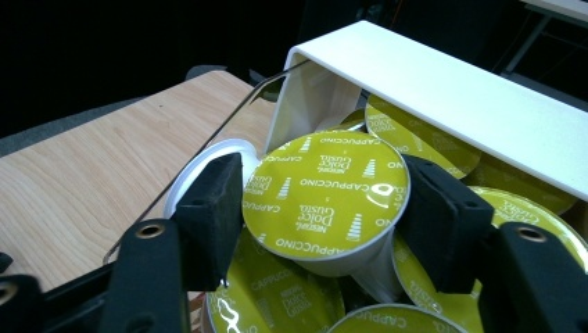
Is a coffee capsule visible? Write 1 for yes and 0 for no. -> 1
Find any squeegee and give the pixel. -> no squeegee in this image
Locate the white box with one point. -> (430, 89)
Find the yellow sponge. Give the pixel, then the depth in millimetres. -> yellow sponge not visible
